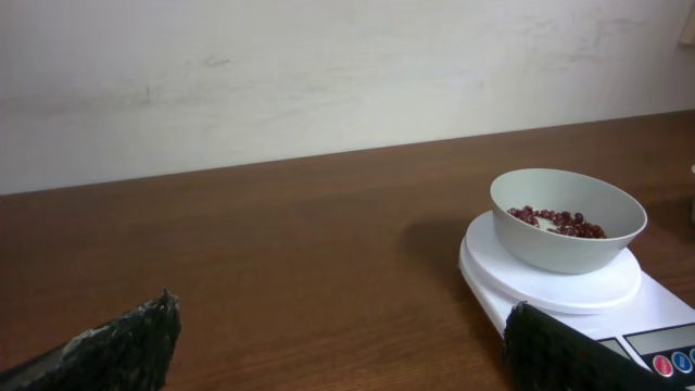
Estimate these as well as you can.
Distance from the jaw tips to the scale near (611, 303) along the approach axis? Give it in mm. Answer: Roughly 139 mm.
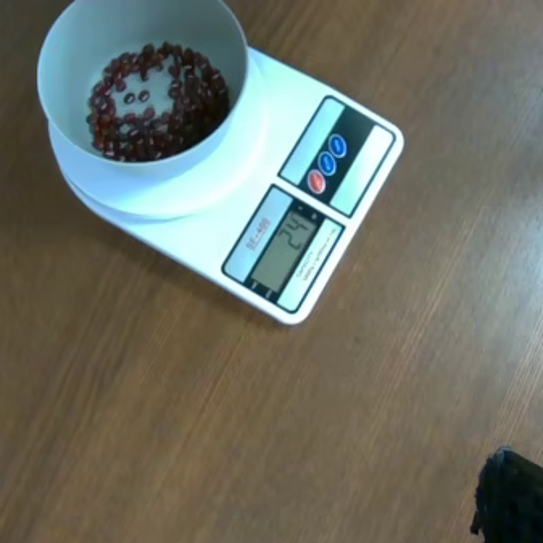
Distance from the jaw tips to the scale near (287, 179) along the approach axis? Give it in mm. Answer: Roughly 270 mm.
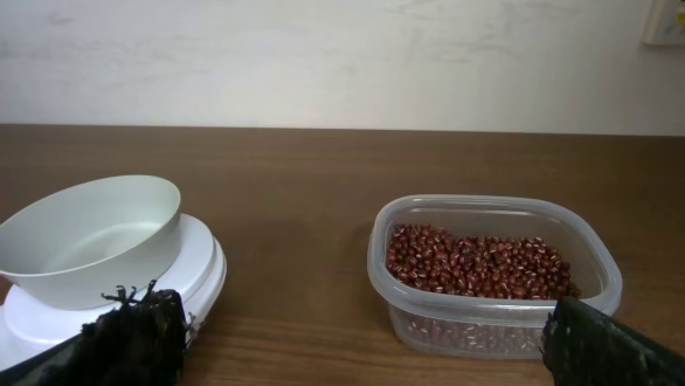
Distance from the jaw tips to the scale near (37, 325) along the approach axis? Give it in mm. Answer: Roughly 116 mm.
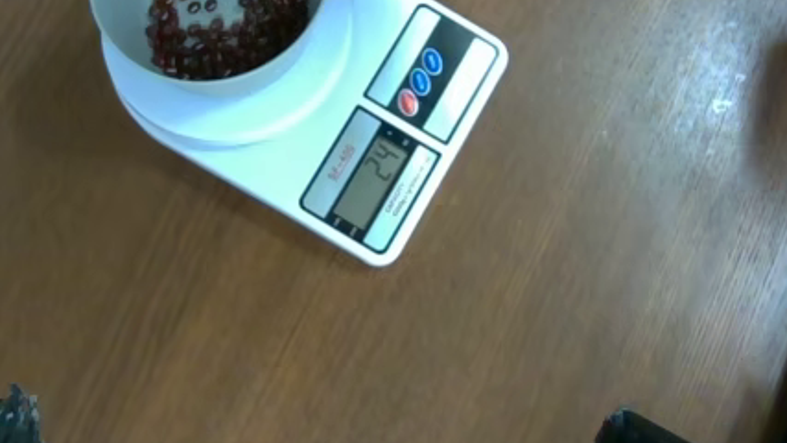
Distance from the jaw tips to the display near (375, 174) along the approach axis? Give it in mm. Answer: Roughly 245 mm.
